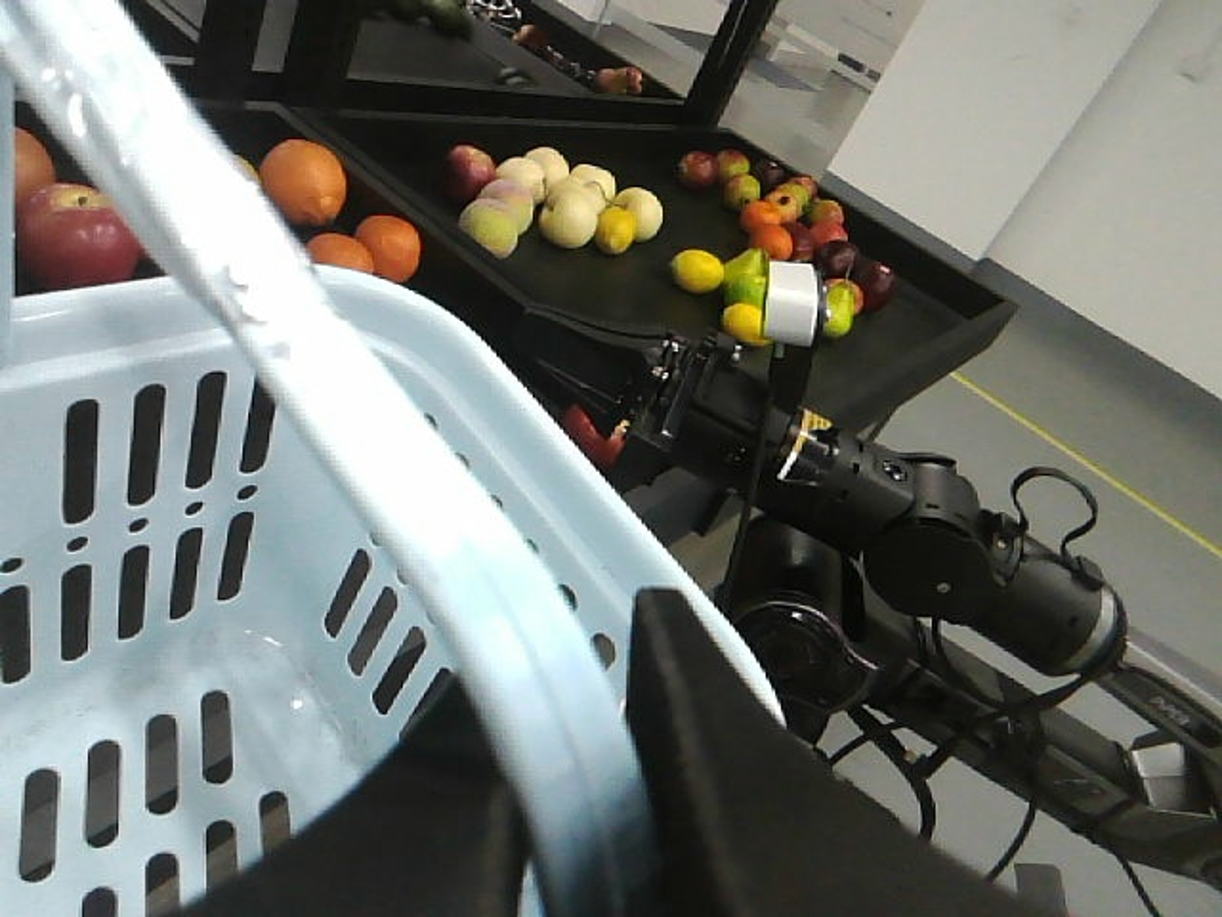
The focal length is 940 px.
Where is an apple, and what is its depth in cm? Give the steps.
Position in the image: (468, 167)
Edge pixels: (443, 190), (484, 153)
Apparent size = sqrt((484 - 443)^2 + (190 - 153)^2) = 55 px
Actual size: about 7.5 cm
Distance from the camera = focal length * actual size / apparent size = 940 * 7.5 / 55 = 128.2 cm
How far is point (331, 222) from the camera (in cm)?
106.4
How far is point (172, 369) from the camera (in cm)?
26.4
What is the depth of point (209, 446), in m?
0.293
